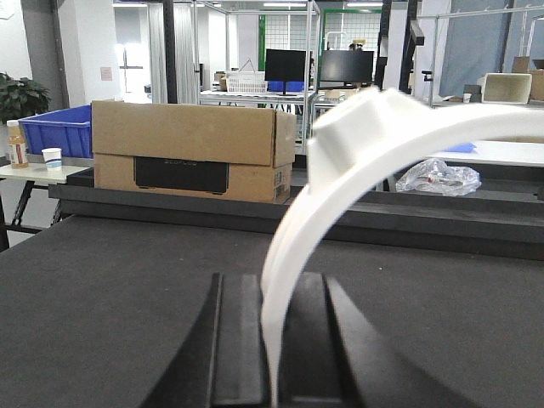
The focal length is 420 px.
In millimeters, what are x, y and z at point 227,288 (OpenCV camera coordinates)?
(-11, 24, 101)

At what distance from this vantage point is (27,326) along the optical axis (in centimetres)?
64.0

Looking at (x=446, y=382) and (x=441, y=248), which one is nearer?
(x=446, y=382)

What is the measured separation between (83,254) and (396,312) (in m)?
0.63

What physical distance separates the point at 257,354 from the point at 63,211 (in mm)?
1150

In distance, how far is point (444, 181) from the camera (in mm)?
1549

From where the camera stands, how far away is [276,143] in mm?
973

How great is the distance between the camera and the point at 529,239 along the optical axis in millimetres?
863

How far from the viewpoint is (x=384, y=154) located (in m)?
0.09

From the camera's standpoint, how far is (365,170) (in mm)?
86

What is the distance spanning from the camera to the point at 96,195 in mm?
1054

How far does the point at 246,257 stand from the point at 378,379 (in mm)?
813

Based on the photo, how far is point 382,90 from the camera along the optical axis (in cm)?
9.7

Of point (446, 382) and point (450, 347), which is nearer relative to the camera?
point (446, 382)

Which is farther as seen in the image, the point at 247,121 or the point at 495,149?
the point at 495,149

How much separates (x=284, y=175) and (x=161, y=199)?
31.2cm

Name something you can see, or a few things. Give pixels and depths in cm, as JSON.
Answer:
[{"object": "chunky white block", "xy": [360, 127], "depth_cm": 8.8}]

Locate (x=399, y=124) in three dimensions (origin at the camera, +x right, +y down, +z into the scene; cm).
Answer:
(2.7, -1.4, 8.8)
